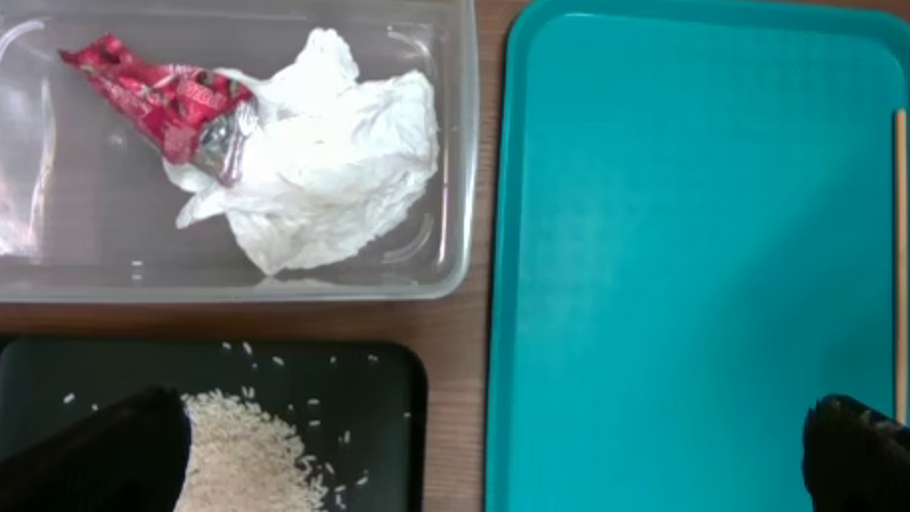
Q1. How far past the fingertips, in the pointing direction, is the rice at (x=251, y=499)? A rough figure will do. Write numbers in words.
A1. Nineteen centimetres

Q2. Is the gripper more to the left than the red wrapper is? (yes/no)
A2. No

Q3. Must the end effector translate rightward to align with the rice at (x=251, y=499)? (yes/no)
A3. No

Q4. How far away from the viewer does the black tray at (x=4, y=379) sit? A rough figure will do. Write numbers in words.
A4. Thirty-nine centimetres

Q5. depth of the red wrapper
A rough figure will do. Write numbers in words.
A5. Thirty-six centimetres

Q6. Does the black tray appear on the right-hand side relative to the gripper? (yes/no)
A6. No

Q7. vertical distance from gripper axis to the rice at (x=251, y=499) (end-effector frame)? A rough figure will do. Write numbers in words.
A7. Down by twenty-six centimetres

